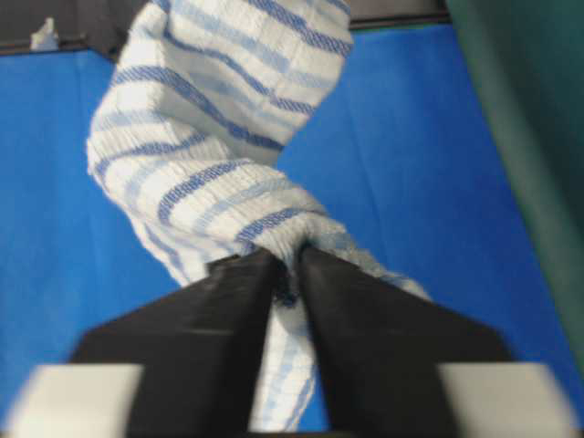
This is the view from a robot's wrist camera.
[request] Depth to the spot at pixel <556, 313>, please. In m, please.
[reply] 0.539 m.
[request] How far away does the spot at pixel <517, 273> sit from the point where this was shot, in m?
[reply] 0.556 m.
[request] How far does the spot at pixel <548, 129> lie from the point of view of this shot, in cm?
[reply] 51.7 cm.
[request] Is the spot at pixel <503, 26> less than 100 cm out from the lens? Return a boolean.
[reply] True
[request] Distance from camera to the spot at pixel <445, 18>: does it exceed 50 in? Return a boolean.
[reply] False
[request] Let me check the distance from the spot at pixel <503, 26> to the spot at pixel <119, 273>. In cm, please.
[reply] 42.2 cm.
